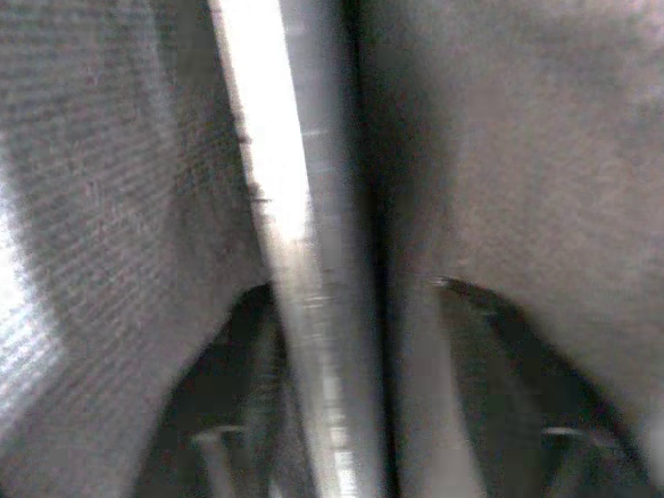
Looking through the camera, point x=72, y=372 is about 7 centimeters away.
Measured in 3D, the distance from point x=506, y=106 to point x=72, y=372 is 8 centimeters.
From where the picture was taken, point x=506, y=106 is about 7 centimeters away.
